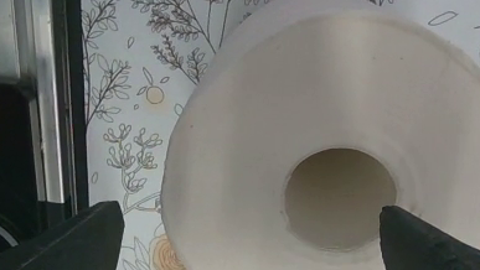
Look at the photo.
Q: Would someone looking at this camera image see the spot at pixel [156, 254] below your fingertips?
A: yes
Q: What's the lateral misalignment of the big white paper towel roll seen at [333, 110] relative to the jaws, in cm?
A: right by 2.4 cm
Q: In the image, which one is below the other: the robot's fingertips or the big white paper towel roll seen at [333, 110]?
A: the robot's fingertips
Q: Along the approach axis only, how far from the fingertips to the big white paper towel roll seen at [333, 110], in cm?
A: 1.6 cm
